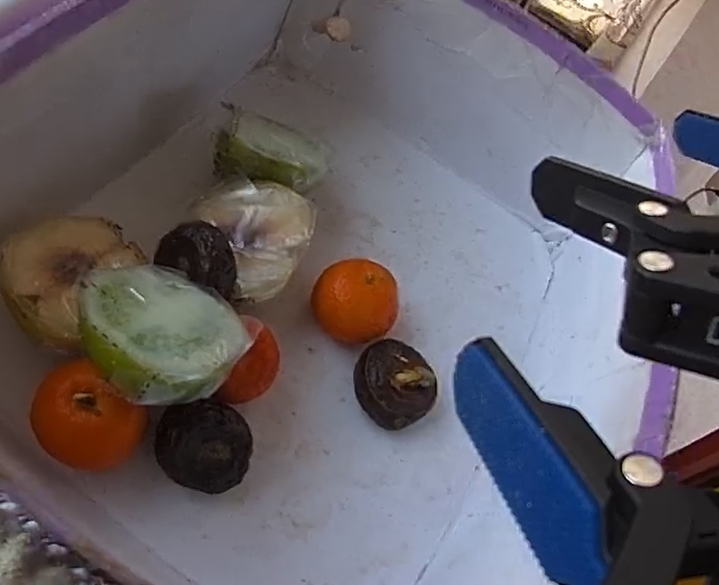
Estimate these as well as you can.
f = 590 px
[request] What depth does the camera see the box at (61, 87) at in centimetres? Answer in a sentence.
[reply] The camera is 20.2 centimeters from the box at (61, 87).
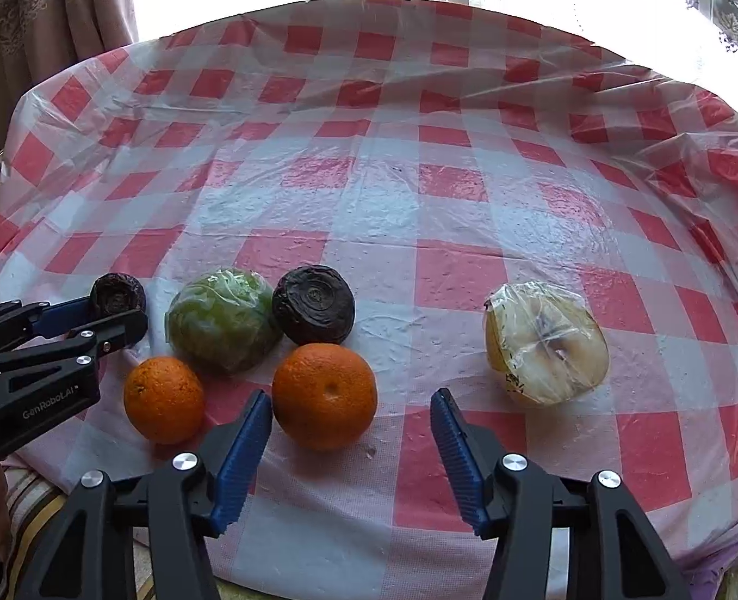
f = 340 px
[request] What depth does the camera see the wrapped yellow cut fruit at (546, 342) at in centimetres? Answer in a sentence.
[reply] The camera is 12.8 centimeters from the wrapped yellow cut fruit at (546, 342).
